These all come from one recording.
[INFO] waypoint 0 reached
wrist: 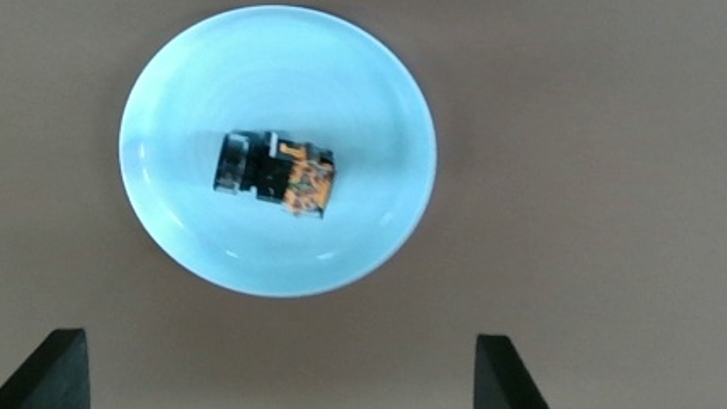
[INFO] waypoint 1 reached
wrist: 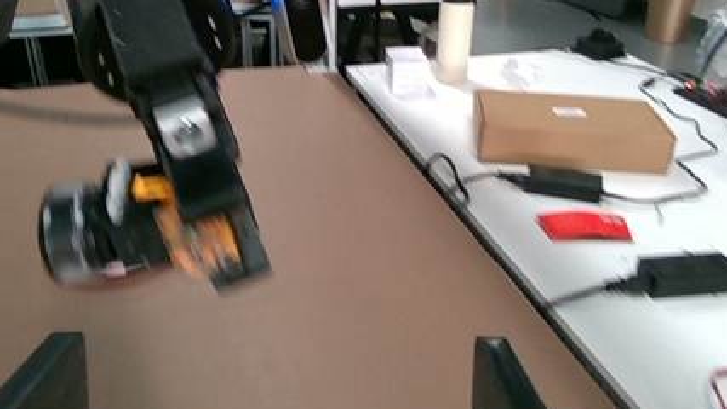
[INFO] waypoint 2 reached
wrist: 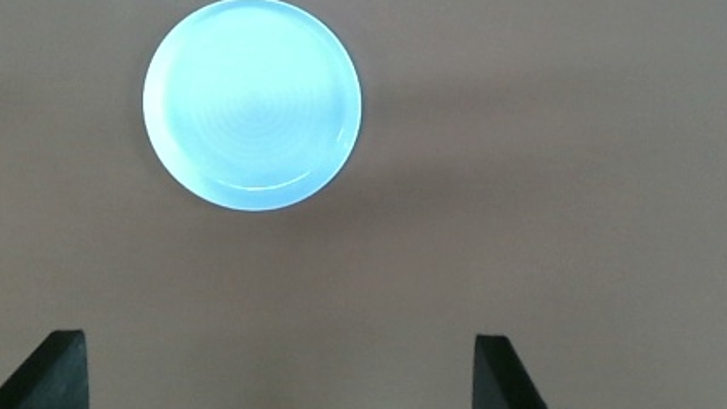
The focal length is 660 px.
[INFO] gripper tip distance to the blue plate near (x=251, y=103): 0.420m
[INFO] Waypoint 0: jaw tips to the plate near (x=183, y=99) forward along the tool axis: 0.230m
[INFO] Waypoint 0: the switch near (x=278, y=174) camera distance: 0.372m
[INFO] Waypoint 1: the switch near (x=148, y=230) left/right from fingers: left by 0.081m
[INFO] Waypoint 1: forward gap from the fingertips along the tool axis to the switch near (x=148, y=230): 0.174m
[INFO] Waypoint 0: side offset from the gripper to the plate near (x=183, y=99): left by 0.074m
